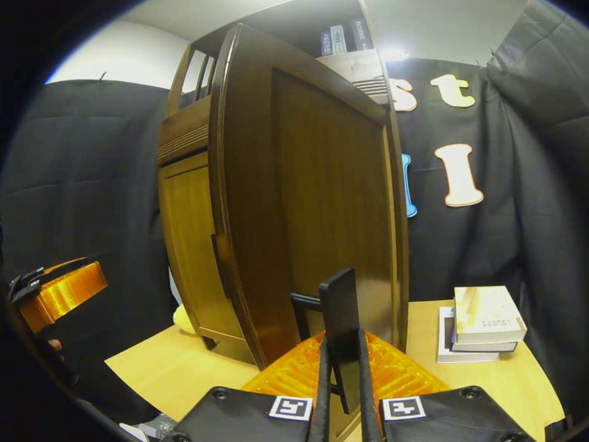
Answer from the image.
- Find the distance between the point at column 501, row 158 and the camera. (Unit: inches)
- 29 inches
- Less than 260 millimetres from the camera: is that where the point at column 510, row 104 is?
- no
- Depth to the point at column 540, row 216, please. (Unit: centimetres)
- 52 centimetres
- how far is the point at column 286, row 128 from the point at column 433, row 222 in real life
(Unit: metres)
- 0.96 metres
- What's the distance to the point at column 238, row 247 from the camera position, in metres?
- 0.14 metres
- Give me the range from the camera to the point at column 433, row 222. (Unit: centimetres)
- 90 centimetres
